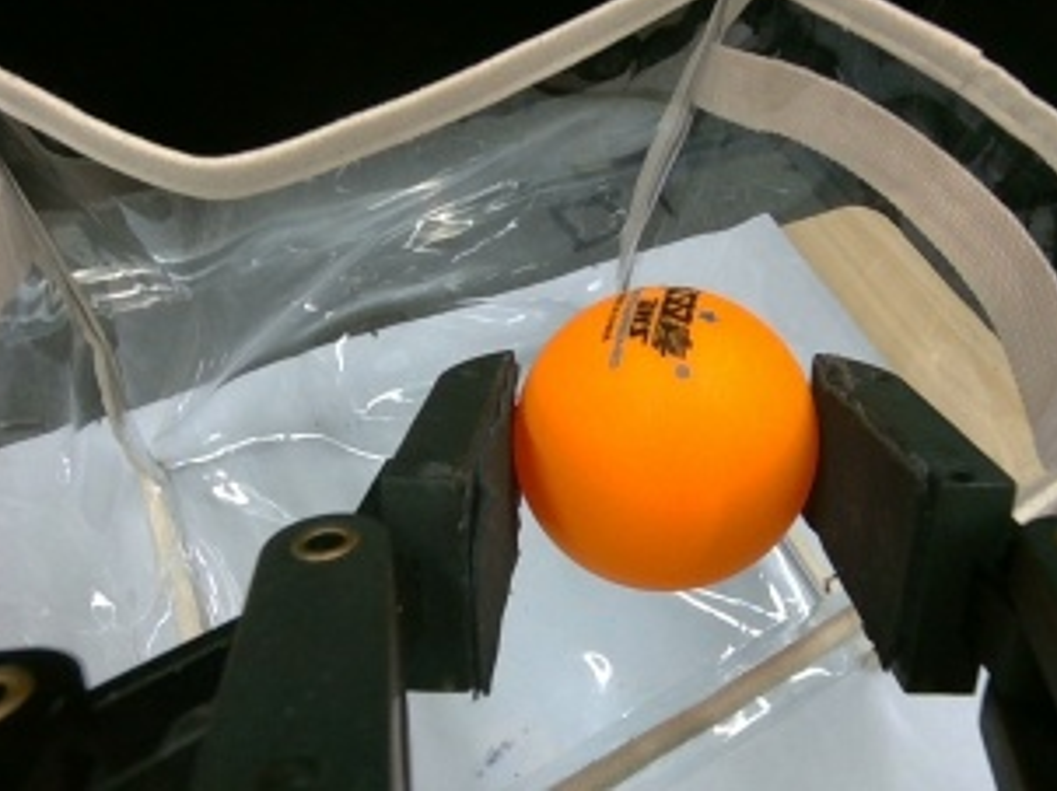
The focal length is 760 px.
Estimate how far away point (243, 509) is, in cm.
32.1
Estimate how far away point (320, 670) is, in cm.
5.2
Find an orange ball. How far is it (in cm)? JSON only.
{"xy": [666, 425], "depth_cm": 7.2}
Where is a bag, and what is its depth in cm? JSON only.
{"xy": [166, 327], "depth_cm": 27.3}
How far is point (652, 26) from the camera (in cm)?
22.3
